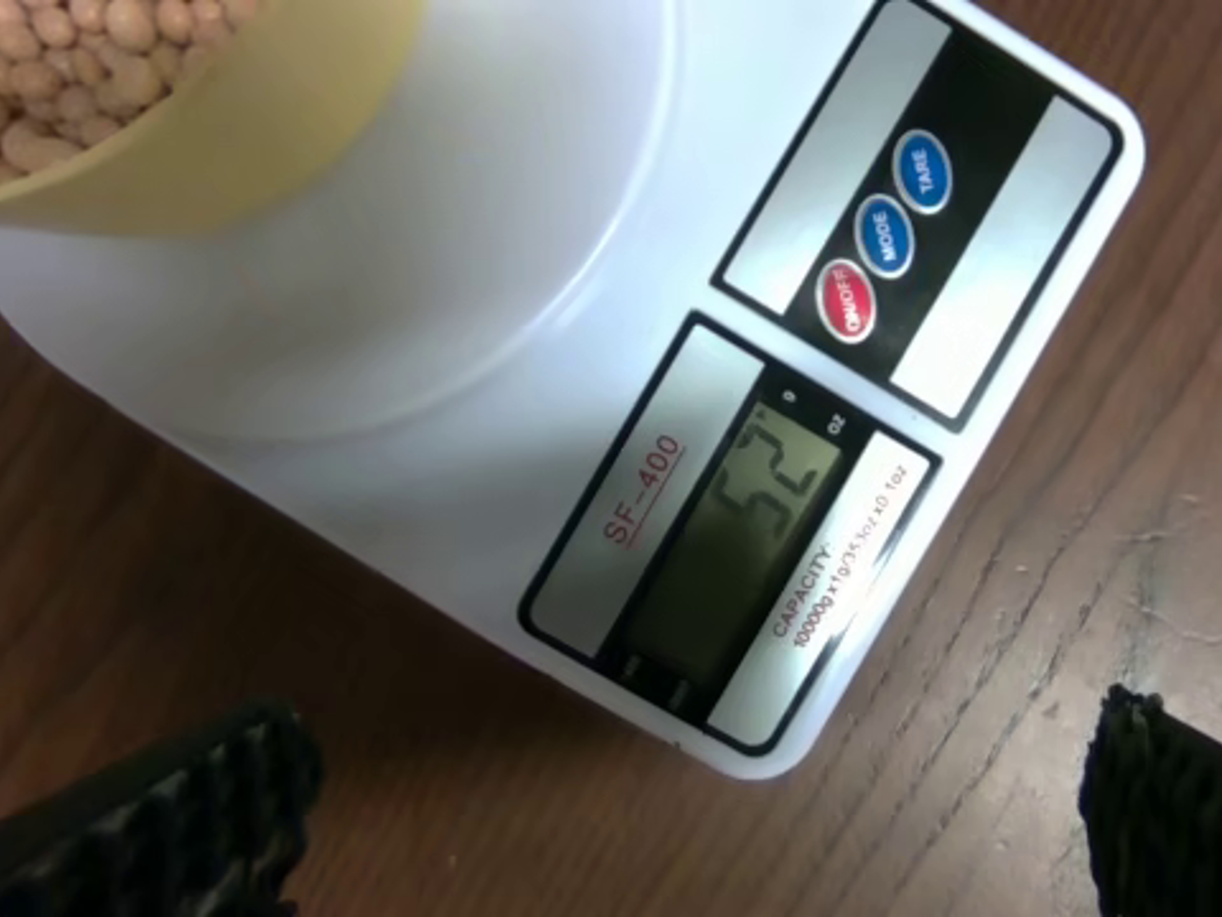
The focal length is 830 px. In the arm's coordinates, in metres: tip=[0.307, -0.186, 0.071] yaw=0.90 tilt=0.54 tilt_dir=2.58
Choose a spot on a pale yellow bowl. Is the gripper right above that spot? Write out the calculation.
Pale yellow bowl: pixel (263, 118)
Going straight down, the gripper lands at: (724, 664)
Offset right in the image ≈ -0.064 m
Offset up in the image ≈ 0.083 m
Image right, in the arm's axes = (cos(yaw), sin(yaw)) = (cos(0.90), sin(0.90)) = (0.622, 0.783)
Image up, in the arm's axes = (-sin(yaw), cos(yaw)) = (-0.783, 0.622)
Move = offset right * image right + offset up * image up = -0.064 * (0.622, 0.783) + 0.083 * (-0.783, 0.622) = (-0.105, 0.002) m
Goal = tip + move = (0.307, -0.186) + (-0.105, 0.002) = (0.202, -0.184) m
Length of the move = sqrt((-0.105)^2 + 0.002^2) = 0.105 m
Lined up (within 0.02 m)? 0.105 >= 0.02, so no
